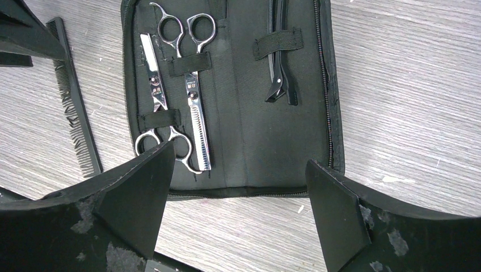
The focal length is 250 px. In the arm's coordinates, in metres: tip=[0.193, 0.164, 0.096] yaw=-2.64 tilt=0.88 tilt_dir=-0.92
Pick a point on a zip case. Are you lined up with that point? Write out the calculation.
Zip case: at (268, 135)
Going straight down, the gripper lands at: (252, 154)
Error right in the image ~ 0.014 m
Error up in the image ~ 0.017 m
Image right, in the arm's axes = (cos(yaw), sin(yaw)) = (cos(-2.64), sin(-2.64)) = (-0.877, -0.481)
Image up, in the arm's axes = (-sin(yaw), cos(yaw)) = (0.481, -0.877)
Move = error right * image right + error up * image up = 0.014 * (-0.877, -0.481) + 0.017 * (0.481, -0.877) = (-0.004, -0.022) m
New position = tip + move = (0.193, 0.164) + (-0.004, -0.022) = (0.189, 0.142) m
Length of the move = sqrt((-0.004)**2 + (-0.022)**2) = 0.022 m
Lined up (within 0.02 m)? 0.022 >= 0.02, so no
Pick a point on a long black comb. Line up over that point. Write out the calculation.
Long black comb: at (67, 81)
Going straight down, the gripper lands at: (252, 154)
Error right in the image ~ -0.200 m
Error up in the image ~ 0.073 m
Image right, in the arm's axes = (cos(yaw), sin(yaw)) = (cos(-2.64), sin(-2.64)) = (-0.877, -0.481)
Image up, in the arm's axes = (-sin(yaw), cos(yaw)) = (0.481, -0.877)
Move = error right * image right + error up * image up = -0.200 * (-0.877, -0.481) + 0.073 * (0.481, -0.877) = (0.211, 0.032) m
New position = tip + move = (0.193, 0.164) + (0.211, 0.032) = (0.404, 0.196) m
Length of the move = sqrt(0.211**2 + 0.032**2) = 0.213 m
Lined up before the move (within 0.02 m)? 0.213 >= 0.02, so no
